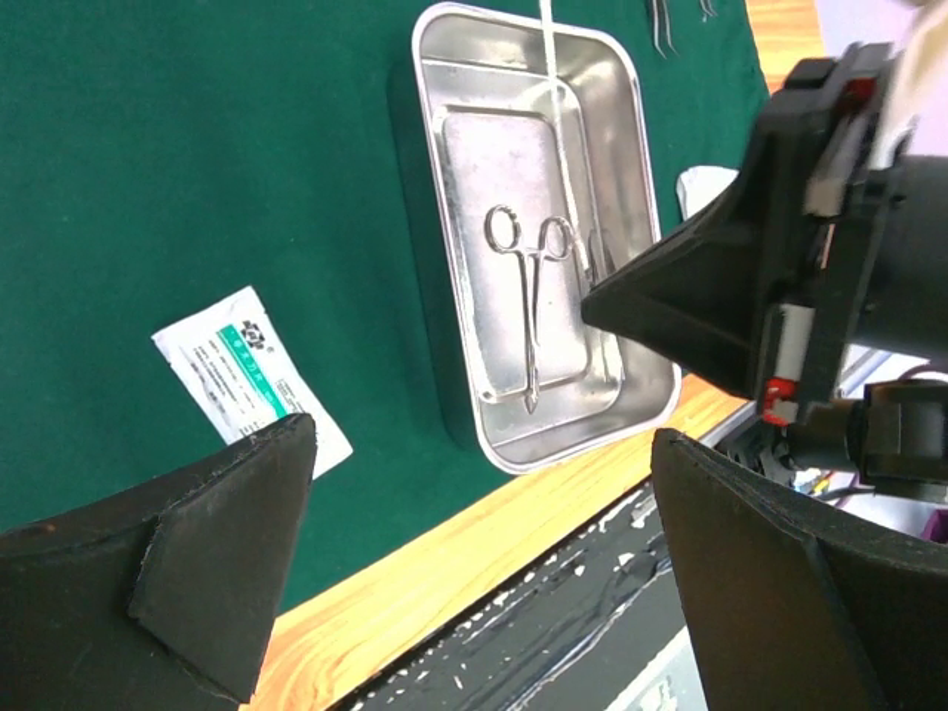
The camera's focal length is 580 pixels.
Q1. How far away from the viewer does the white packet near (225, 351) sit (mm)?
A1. 255 millimetres

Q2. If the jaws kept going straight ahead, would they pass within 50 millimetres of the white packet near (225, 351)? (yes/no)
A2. No

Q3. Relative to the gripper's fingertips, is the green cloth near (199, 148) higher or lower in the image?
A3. Higher

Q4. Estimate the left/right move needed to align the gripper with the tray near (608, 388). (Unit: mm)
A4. Right: 81 millimetres

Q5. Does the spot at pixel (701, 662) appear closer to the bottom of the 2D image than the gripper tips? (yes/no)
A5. Yes

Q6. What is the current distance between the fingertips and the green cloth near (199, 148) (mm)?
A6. 198 millimetres

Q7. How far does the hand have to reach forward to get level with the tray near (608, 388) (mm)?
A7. 155 millimetres

